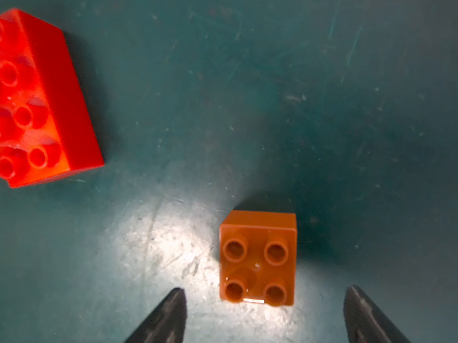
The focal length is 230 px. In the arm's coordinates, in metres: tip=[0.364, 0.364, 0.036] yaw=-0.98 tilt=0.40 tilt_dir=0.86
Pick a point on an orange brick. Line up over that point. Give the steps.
Orange brick: pixel (258, 257)
Spot straight below the gripper: (257, 304)
Gap right in the picture: about 0.000 m
Gap up in the picture: about 0.019 m
Picture right, in the arm's axes = (cos(yaw), sin(yaw)) = (cos(-0.98), sin(-0.98)) = (0.557, -0.830)
Picture up, in the arm's axes = (-sin(yaw), cos(yaw)) = (0.830, 0.557)
Move = gap right * picture right + gap up * picture up = 0.000 * (0.557, -0.830) + 0.019 * (0.830, 0.557) = (0.016, 0.011) m
New position = tip + move = (0.364, 0.364) + (0.016, 0.011) = (0.380, 0.375) m
Distance to move = sqrt(0.016^2 + 0.011^2) = 0.019 m
Lined up to begin with (within 0.02 m)? 0.019 < 0.02, so yes
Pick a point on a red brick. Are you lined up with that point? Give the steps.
Red brick: pixel (24, 96)
Spot straight below the gripper: (257, 304)
Gap right in the picture: about -0.104 m
Gap up in the picture: about 0.082 m
Picture right, in the arm's axes = (cos(yaw), sin(yaw)) = (cos(-0.98), sin(-0.98)) = (0.557, -0.830)
Picture up, in the arm's axes = (-sin(yaw), cos(yaw)) = (0.830, 0.557)
Move = gap right * picture right + gap up * picture up = -0.104 * (0.557, -0.830) + 0.082 * (0.830, 0.557) = (0.010, 0.132) m
New position = tip + move = (0.364, 0.364) + (0.010, 0.132) = (0.374, 0.496) m
Distance to move = sqrt(0.010^2 + 0.132^2) = 0.132 m
Lined up (within 0.02 m)? 0.132 >= 0.02, so no
